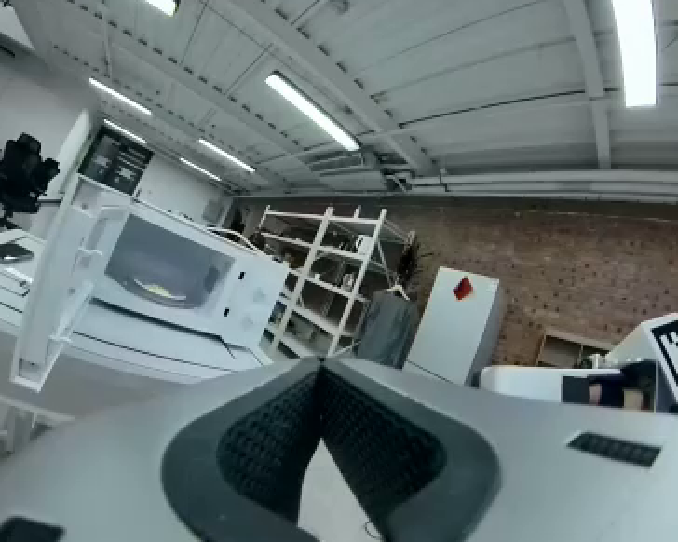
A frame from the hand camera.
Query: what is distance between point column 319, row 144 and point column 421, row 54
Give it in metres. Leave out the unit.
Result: 2.20
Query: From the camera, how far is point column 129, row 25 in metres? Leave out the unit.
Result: 1.95
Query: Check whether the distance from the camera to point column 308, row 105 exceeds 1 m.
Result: yes
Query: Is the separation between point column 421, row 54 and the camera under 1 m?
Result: no
